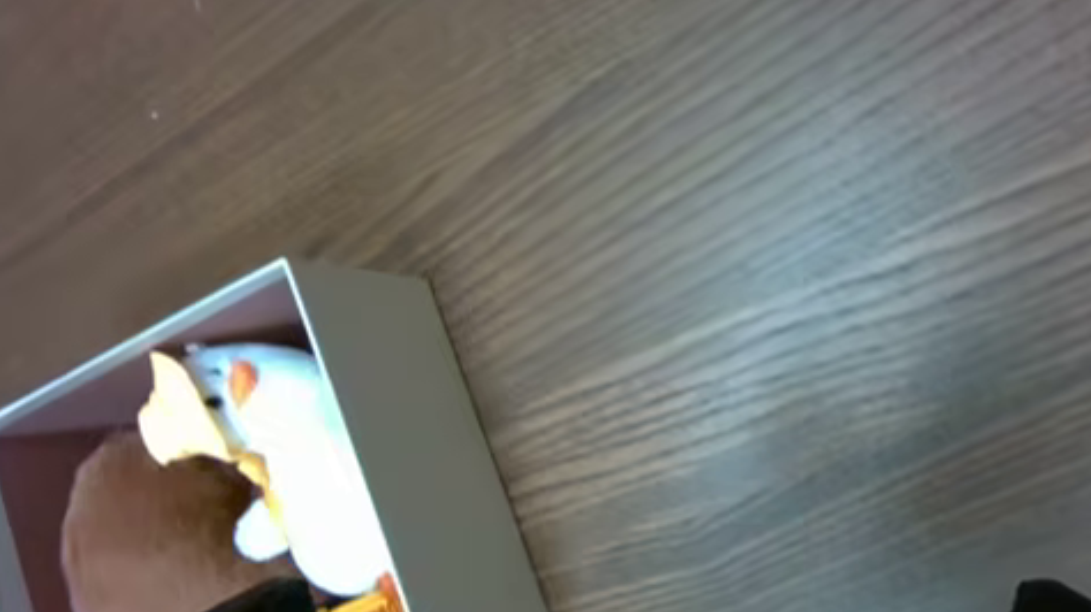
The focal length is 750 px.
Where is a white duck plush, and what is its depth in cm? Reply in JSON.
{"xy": [258, 383], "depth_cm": 30.6}
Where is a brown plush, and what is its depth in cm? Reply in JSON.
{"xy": [157, 567], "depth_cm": 30.1}
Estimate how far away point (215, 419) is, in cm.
29.6
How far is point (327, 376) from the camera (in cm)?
26.2
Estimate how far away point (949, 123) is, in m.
0.29
